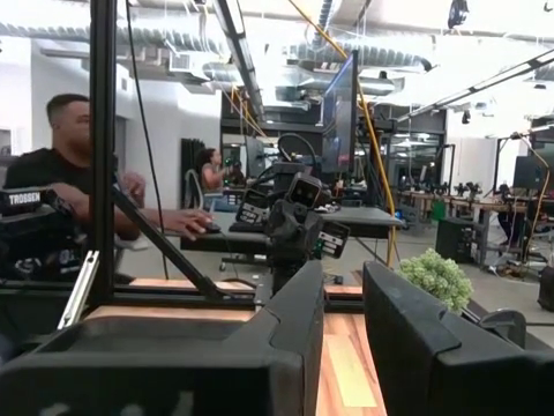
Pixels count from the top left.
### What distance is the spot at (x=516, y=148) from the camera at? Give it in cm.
The camera is 483.5 centimeters from the spot at (x=516, y=148).

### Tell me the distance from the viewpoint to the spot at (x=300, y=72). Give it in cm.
506.8 centimeters or so.

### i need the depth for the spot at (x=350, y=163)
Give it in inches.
Roughly 44.4 inches.

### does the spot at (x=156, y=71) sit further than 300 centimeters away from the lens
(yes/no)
yes

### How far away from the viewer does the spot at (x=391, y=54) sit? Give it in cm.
Roughly 413.6 centimeters from the viewpoint.

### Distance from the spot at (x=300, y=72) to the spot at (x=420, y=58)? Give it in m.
roughly 1.623 meters

